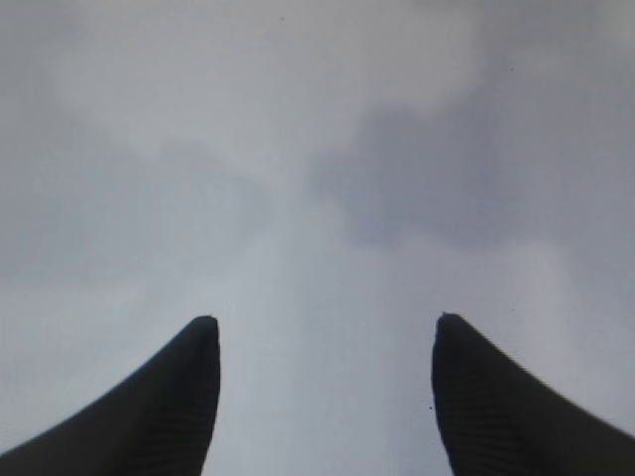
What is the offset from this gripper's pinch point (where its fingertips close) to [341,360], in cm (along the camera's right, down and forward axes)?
(0.9, 3.5, 11.5)

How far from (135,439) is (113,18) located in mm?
216

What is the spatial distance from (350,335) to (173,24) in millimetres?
170

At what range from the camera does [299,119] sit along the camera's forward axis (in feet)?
0.764

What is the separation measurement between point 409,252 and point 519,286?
5.5 cm

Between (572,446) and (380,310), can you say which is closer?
(572,446)

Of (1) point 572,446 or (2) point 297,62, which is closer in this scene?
(1) point 572,446

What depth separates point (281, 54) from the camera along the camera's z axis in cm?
23.2

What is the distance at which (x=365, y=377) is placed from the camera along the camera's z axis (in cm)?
23.6

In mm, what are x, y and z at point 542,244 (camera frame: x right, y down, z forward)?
(107, 11, 235)

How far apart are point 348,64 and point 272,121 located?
0.148 ft

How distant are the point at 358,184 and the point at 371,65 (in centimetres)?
5.7

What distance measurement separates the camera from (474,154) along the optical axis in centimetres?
23.4

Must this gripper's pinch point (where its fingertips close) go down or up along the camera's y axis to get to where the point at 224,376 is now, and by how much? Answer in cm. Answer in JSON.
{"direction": "down", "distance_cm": 4.3}

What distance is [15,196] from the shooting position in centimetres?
23.2

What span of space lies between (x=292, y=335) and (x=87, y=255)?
10.4 cm

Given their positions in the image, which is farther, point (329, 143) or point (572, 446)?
point (329, 143)

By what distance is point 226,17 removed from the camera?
23.1cm

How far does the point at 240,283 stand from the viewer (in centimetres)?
23.4

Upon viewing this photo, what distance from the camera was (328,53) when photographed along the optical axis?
0.232 meters

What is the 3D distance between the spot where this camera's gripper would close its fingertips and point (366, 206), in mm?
122

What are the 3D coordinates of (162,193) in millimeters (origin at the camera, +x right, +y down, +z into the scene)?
(-74, -13, 233)

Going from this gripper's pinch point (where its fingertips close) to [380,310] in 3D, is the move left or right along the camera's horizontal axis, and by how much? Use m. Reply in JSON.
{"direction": "right", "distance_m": 0.028}

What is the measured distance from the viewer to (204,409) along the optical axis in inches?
4.18

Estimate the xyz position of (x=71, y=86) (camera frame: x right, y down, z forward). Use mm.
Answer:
(-115, -64, 231)
